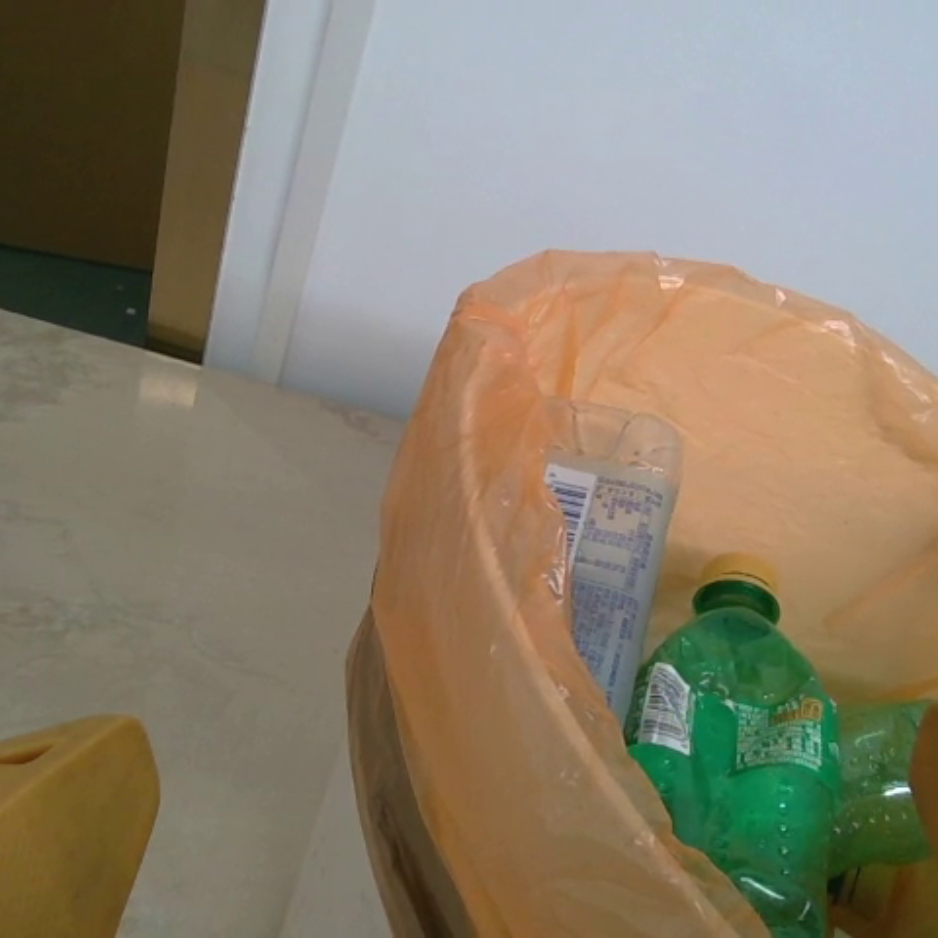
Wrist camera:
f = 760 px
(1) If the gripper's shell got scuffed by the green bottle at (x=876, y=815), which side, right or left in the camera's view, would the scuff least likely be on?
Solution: left
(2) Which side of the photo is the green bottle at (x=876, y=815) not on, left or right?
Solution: left
